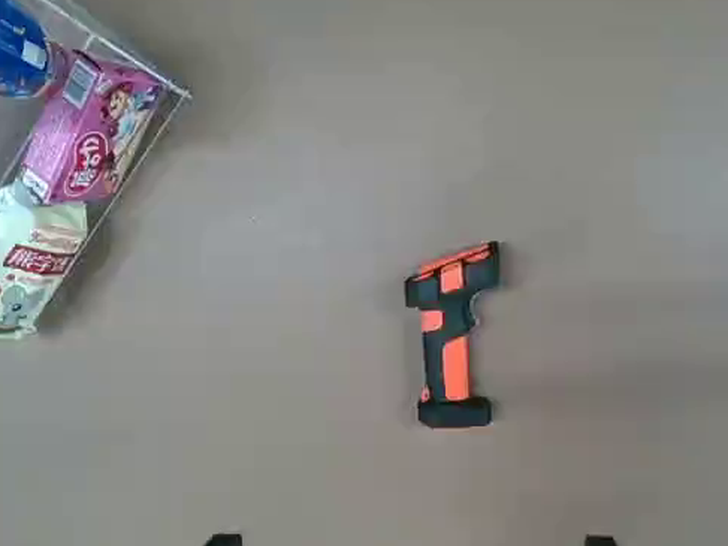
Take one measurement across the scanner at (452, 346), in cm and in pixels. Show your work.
Actual size ≈ 18.0 cm
Edge pixels: (452, 255), (452, 427)
Apparent size = 427 - 255 = 172 px
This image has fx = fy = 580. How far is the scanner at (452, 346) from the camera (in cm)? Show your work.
Distance from the camera = focal length * actual size / apparent size = 580 * 18.0 / 172 = 60.7 cm
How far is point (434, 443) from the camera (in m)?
0.659
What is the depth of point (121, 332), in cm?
64.0
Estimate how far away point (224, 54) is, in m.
0.583
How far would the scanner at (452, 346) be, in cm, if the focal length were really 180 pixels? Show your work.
Distance from the camera = focal length * actual size / apparent size = 180 * 18.0 / 172 = 18.8 cm
